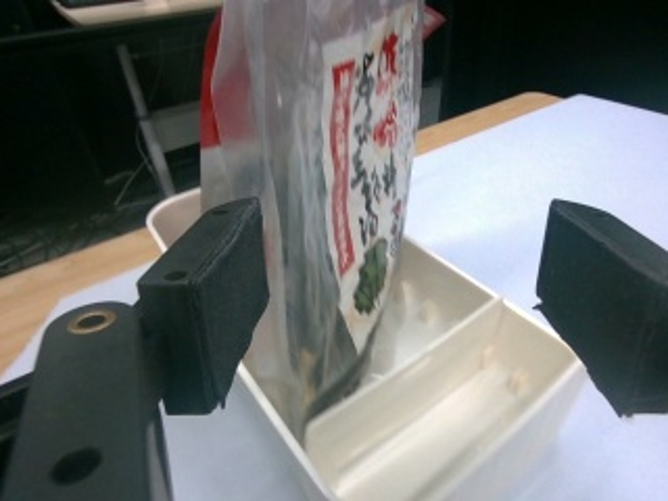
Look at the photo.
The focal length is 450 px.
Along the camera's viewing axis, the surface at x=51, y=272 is 439 mm out.
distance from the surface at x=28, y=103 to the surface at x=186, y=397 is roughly 1723 mm
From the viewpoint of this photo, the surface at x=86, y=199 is 1677 mm away.
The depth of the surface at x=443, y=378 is 240 mm.
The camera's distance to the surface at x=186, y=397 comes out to 79 mm.
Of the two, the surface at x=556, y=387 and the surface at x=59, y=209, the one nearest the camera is the surface at x=556, y=387.
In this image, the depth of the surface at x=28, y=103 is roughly 1468 mm.
